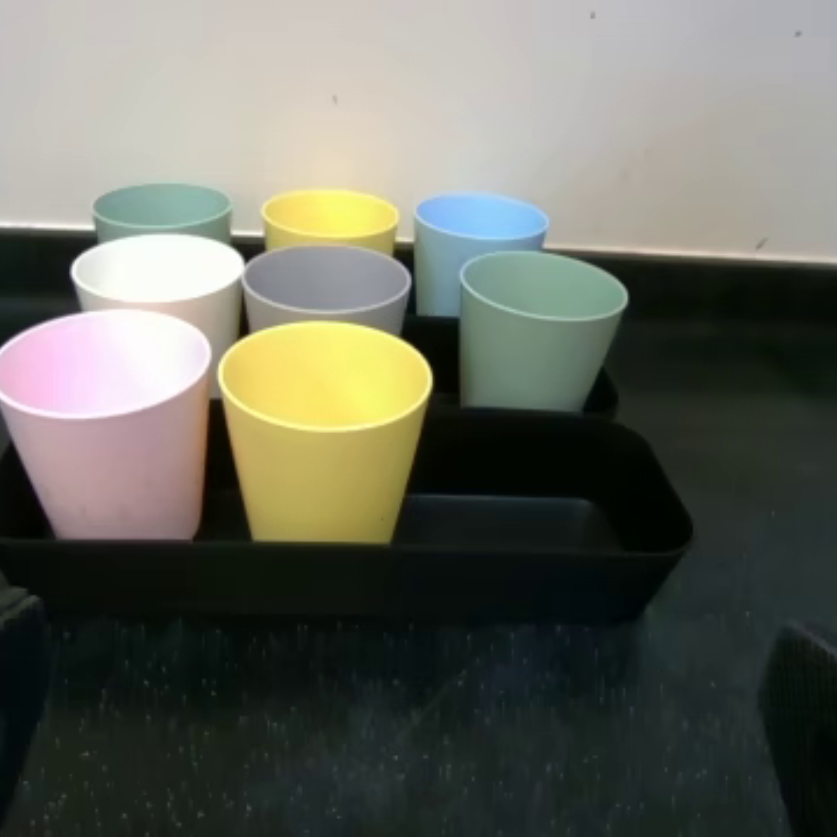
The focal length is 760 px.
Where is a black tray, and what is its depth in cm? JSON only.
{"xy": [338, 573], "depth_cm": 26.3}
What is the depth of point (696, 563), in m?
0.316
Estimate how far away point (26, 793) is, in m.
0.220
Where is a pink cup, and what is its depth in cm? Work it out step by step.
Position in the image: (105, 421)
Edge pixels: (5, 425), (205, 425)
Size in pixels = 205 - 5 = 200 px
Real size ≈ 6.6 cm
Distance from the camera = focal length * real size / size in pixels = 760 * 6.6 / 200 = 25.1 cm
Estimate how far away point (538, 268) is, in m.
0.364
